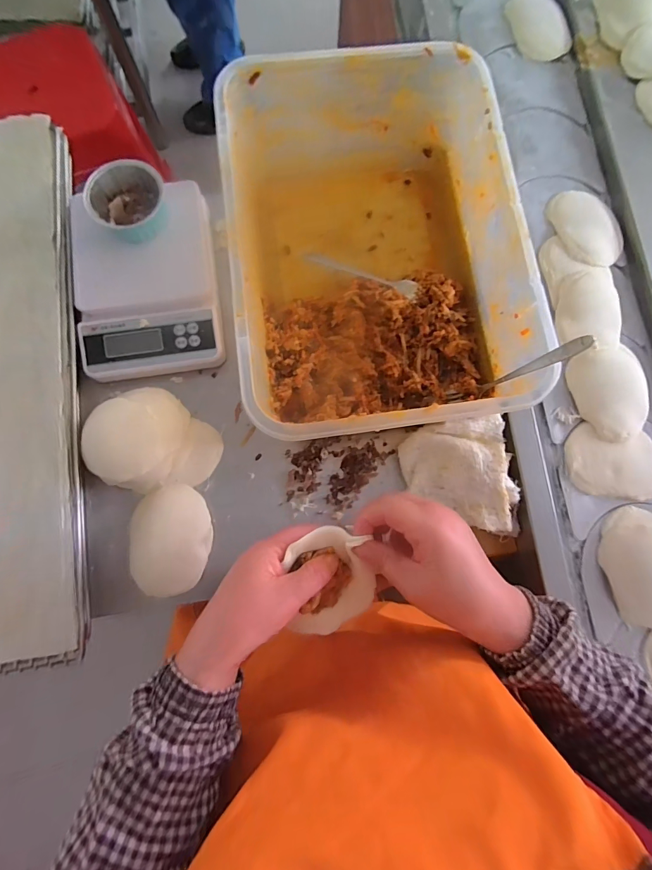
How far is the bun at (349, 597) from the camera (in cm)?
30.8
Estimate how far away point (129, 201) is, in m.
0.42
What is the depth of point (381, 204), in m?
0.36
